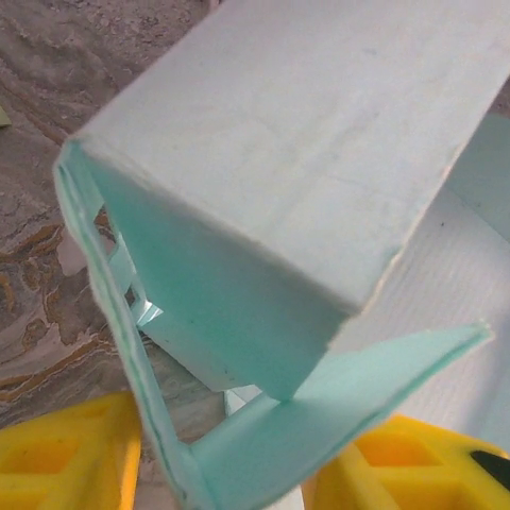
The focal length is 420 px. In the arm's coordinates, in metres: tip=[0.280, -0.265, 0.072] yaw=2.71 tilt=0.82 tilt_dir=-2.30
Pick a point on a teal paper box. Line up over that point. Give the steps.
Teal paper box: at (289, 159)
Going straight down, the gripper lands at: (165, 407)
Error right in the picture: about -0.005 m, ignoring height (the point only appears right of the landing spot because of the viewpoint)
Error up in the picture: about 0.035 m
Picture right, in the arm's axes = (cos(yaw), sin(yaw)) = (cos(2.71), sin(2.71)) = (-0.908, 0.418)
Picture up, in the arm's axes = (-sin(yaw), cos(yaw)) = (-0.418, -0.908)
Move = error right * picture right + error up * picture up = -0.005 * (-0.908, 0.418) + 0.035 * (-0.418, -0.908) = (-0.010, -0.034) m
Goal = tip + move = (0.280, -0.265) + (-0.010, -0.034) = (0.270, -0.299) m
Length of the move = sqrt((-0.010)^2 + (-0.034)^2) = 0.035 m
Already lined up (within 0.02 m)? 0.035 >= 0.02, so no
